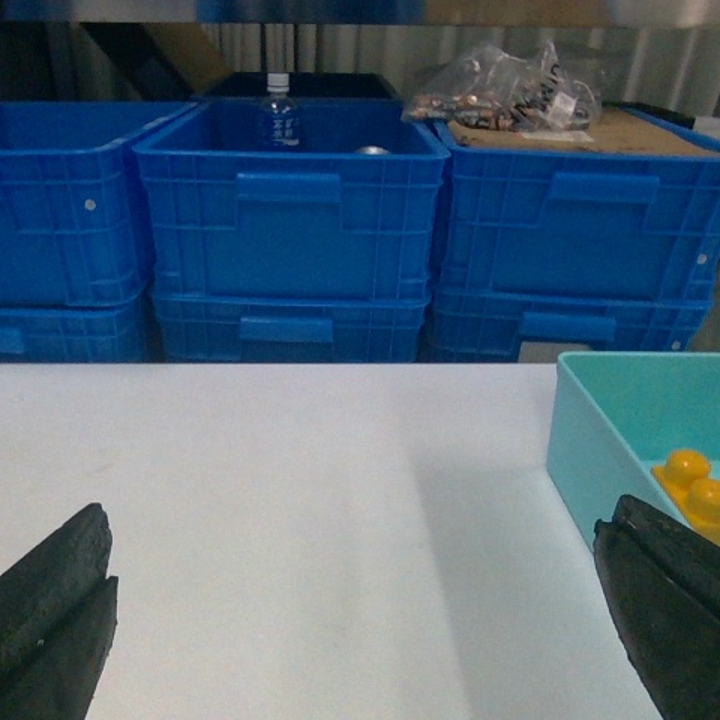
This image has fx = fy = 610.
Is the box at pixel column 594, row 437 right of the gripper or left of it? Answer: right
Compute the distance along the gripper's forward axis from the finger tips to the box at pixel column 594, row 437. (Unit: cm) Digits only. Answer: 24.8
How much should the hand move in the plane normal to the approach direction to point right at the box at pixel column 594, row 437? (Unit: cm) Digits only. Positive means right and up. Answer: (18.2, -16.9)
